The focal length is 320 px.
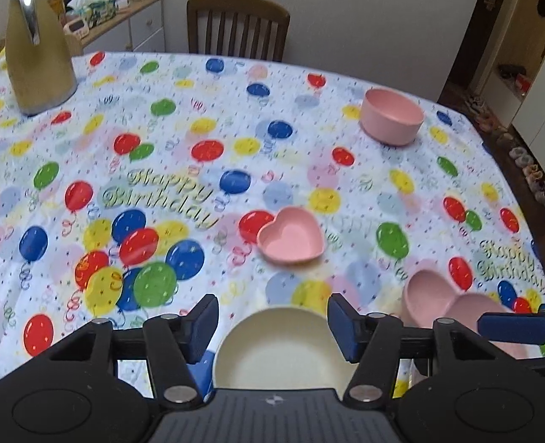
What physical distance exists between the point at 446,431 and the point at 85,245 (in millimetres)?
361

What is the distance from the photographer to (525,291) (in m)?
0.33

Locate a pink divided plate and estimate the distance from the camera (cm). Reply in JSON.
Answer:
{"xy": [446, 302], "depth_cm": 26.8}

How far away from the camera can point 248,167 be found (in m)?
0.41

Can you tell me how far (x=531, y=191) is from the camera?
1706 millimetres

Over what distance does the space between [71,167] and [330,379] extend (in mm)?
415

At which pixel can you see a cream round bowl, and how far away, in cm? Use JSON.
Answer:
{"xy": [281, 349], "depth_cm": 26.3}

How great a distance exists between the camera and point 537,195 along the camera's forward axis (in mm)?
1631

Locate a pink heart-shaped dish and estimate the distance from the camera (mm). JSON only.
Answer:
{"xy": [289, 235], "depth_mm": 350}

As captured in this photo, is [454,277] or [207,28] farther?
[207,28]

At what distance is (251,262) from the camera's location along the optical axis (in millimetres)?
325

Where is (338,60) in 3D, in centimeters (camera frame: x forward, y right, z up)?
(118.2, 27.6, 67.3)

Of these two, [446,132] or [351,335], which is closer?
[351,335]

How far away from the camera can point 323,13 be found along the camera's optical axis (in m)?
1.03

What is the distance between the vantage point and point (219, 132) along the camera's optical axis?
45.1cm

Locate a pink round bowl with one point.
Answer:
(393,114)

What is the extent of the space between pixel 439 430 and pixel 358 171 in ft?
1.36

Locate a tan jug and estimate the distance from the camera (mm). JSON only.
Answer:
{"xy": [38, 54], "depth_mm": 383}

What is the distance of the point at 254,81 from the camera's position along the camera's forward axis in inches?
21.98

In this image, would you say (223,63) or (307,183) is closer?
(307,183)

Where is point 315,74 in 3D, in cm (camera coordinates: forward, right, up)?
(61.4, 9.2, 31.2)

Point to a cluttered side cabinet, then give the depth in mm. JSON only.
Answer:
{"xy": [124, 19], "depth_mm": 785}

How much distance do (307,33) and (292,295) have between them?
1157 millimetres
